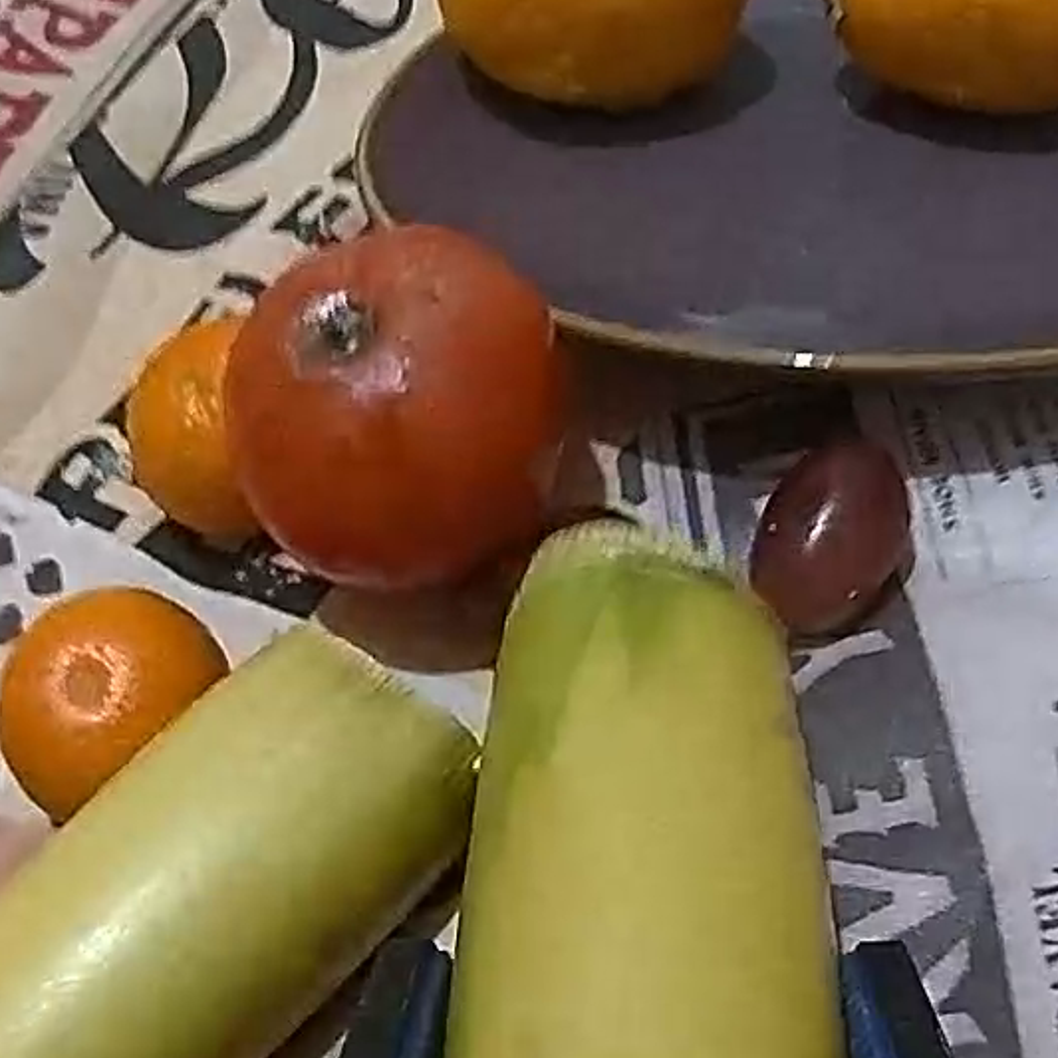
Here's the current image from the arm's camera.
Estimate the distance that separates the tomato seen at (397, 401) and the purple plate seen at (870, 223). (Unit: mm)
109 mm
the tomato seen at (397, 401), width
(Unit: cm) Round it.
5 cm
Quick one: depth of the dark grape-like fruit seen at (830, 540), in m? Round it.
0.16 m
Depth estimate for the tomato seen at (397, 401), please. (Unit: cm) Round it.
15 cm
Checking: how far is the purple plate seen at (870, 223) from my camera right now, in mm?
211 mm
